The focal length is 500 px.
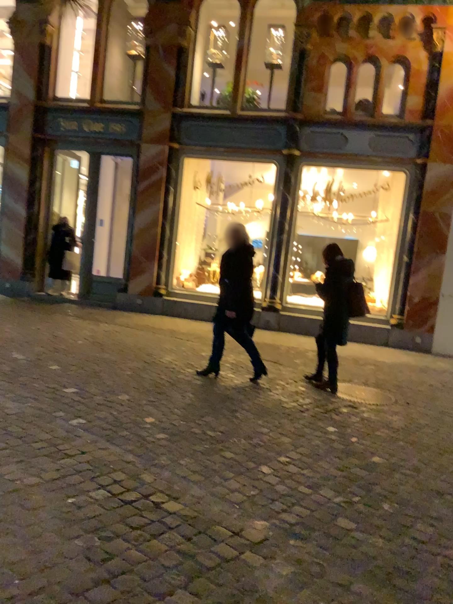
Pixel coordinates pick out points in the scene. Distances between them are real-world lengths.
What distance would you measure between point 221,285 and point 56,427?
208 centimetres

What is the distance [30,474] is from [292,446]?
1.67m

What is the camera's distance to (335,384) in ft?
16.3

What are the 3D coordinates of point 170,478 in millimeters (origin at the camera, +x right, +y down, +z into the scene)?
(-309, 1017, 2777)

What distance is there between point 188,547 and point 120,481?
2.15 feet

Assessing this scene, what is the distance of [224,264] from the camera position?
482cm

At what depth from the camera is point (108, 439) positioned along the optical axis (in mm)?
3225

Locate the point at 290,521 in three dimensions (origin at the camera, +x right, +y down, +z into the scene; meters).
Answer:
(0.32, 1.11, 2.47)

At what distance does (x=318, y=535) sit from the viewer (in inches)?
93.5

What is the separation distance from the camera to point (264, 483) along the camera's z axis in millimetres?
2836

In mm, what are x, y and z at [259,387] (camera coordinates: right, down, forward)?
(320, 865, 4738)

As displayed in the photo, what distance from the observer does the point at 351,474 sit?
3.05 metres

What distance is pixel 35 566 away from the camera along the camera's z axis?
191 centimetres

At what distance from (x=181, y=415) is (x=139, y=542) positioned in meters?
1.69

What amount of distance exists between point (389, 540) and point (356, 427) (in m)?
1.53

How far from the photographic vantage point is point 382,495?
2826mm

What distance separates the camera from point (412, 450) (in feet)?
11.6
